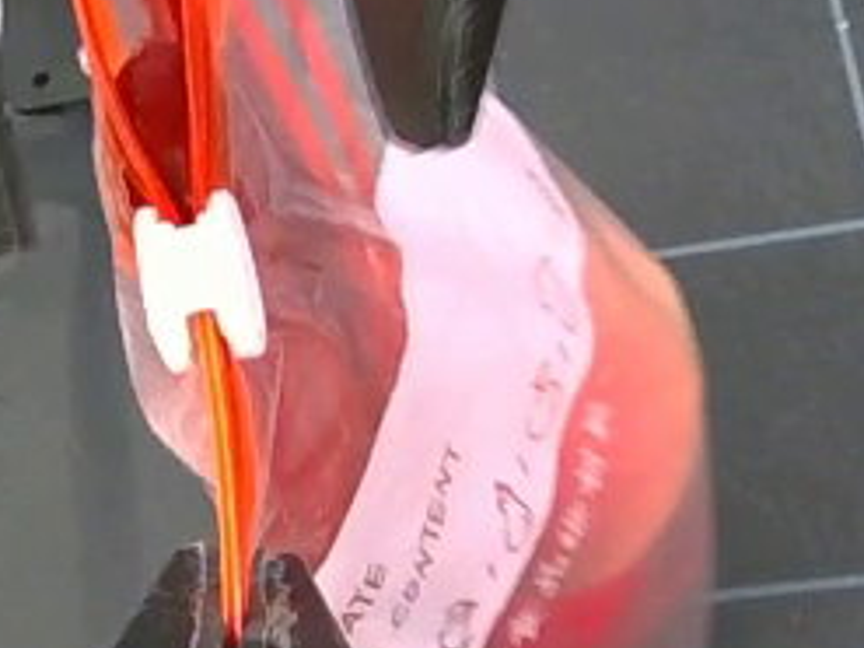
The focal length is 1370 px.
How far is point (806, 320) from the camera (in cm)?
39.7
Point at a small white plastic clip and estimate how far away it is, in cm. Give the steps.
Position in the image: (197, 281)
Edges: (142, 295), (254, 270)
Span in the image = √((254 - 142)² + (295 - 270)²) = 115 px
Real span ≈ 1.1 cm
Depth = focal length · real span / span in the image = 1370 · 1.1 / 115 = 13.1 cm
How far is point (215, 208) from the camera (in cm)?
13.1
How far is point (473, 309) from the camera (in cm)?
17.9
